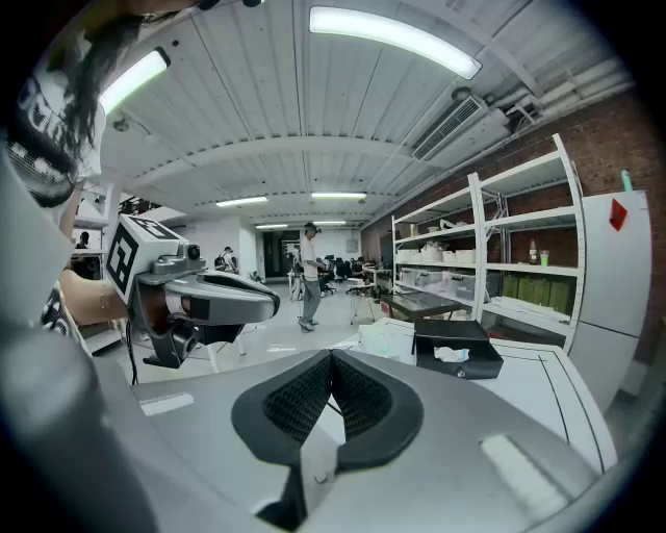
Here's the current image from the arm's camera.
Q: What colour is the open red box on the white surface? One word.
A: Black
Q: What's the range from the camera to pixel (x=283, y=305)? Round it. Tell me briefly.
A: Looking through the camera, pixel (x=283, y=305) is about 12 ft away.
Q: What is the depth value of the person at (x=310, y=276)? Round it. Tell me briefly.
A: The person at (x=310, y=276) is at a depth of 8 ft.
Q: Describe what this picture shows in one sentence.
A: A fisheye view from a gripper in a workshop or office space, with another gripper device at left, an open black box on a white surface, white shelving along a brick wall, and people in the background.
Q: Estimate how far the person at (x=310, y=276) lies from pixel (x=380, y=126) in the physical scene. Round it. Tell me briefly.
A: A straight line from pixel (x=380, y=126) to the person at (x=310, y=276) would be 8 ft long.
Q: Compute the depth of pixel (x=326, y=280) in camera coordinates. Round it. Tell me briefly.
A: From where the picture was taken, pixel (x=326, y=280) is about 16 ft away.
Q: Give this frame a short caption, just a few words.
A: Gripper view of a busy workspace
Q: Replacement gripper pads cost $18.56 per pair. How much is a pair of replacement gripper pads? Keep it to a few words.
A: $18.56 per pair
